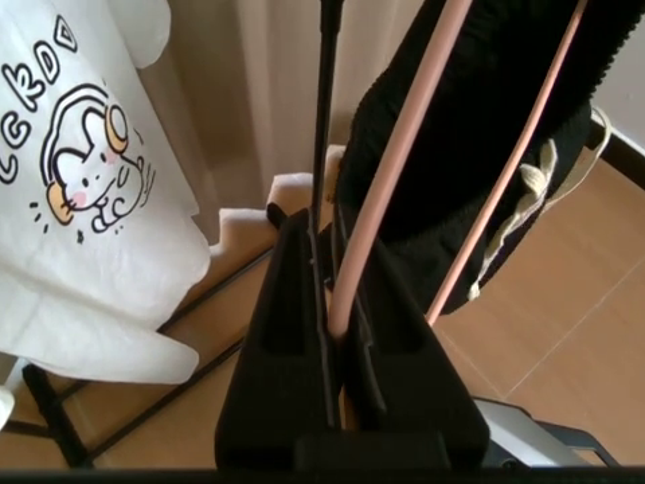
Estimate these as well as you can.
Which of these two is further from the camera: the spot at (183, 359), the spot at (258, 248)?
spot at (258, 248)
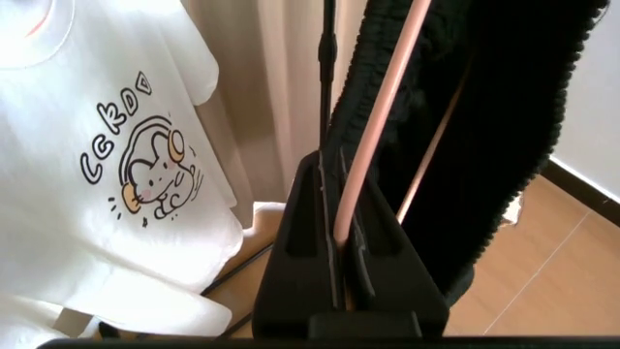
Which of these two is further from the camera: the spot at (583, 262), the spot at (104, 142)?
spot at (583, 262)
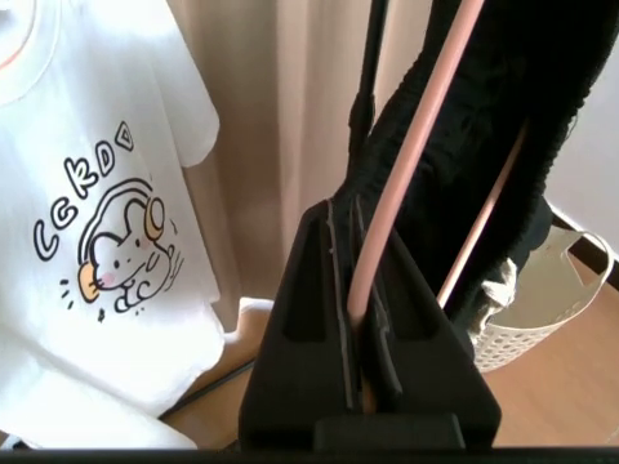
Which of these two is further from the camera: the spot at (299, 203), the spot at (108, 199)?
spot at (299, 203)
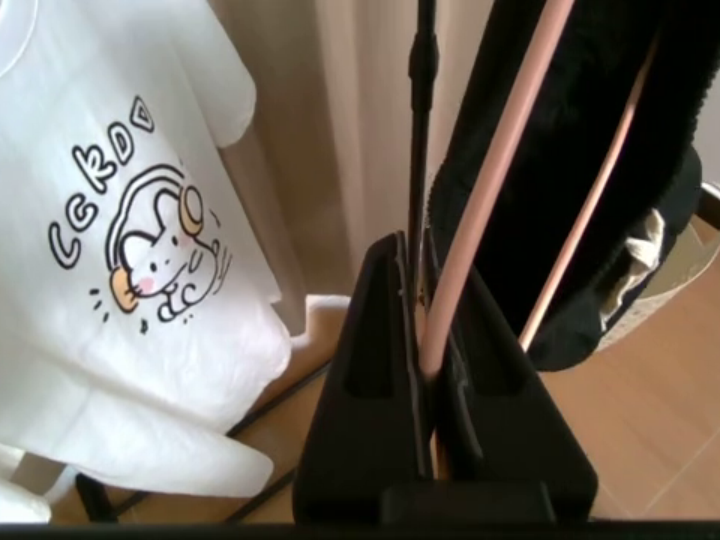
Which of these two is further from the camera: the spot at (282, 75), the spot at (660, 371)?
spot at (660, 371)
